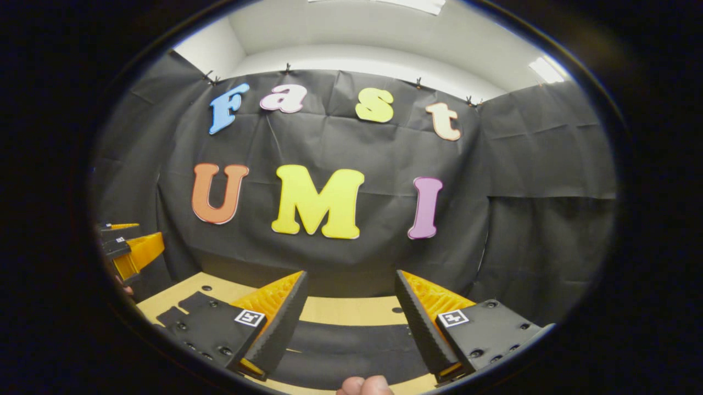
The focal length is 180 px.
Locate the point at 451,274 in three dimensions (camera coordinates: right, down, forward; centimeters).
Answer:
(59.7, 49.9, 85.7)

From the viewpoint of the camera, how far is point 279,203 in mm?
777

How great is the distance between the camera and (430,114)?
0.938m

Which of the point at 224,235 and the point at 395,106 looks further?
the point at 395,106

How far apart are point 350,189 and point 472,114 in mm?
1190

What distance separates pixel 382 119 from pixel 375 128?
82 mm

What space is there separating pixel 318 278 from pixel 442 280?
0.721 meters

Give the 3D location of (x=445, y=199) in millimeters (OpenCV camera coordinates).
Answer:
(530, -12, 912)

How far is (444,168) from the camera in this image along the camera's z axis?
2.951ft

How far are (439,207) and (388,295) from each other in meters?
0.633

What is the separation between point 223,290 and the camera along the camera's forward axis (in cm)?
59.6

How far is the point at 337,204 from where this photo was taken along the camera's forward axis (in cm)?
82.3

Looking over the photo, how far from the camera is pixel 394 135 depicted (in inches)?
34.96

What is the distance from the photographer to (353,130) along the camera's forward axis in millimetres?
855

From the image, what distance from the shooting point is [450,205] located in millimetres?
926

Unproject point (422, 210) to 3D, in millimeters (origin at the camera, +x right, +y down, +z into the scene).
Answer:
(369, 55, 877)

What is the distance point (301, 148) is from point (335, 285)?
2.611ft

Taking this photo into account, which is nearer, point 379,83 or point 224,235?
point 224,235

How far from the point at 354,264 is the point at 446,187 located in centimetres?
69.5

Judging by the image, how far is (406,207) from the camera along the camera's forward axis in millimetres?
871
